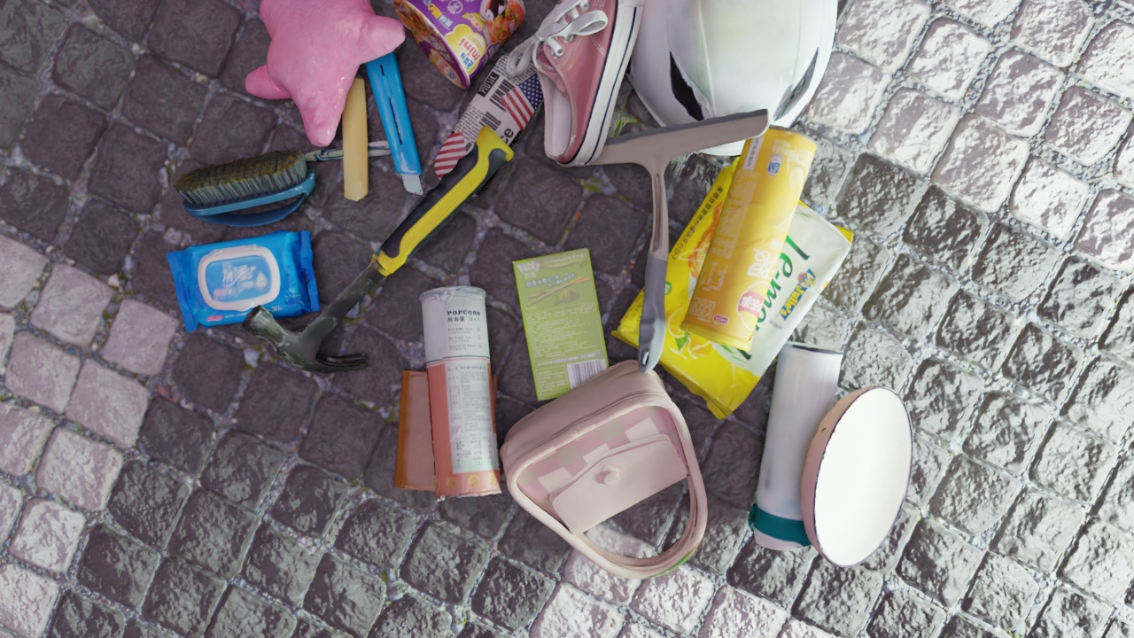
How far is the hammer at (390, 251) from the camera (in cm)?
84.6
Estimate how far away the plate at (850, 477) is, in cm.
85.3
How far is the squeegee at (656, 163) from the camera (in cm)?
81.8
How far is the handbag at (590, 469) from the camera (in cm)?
87.3
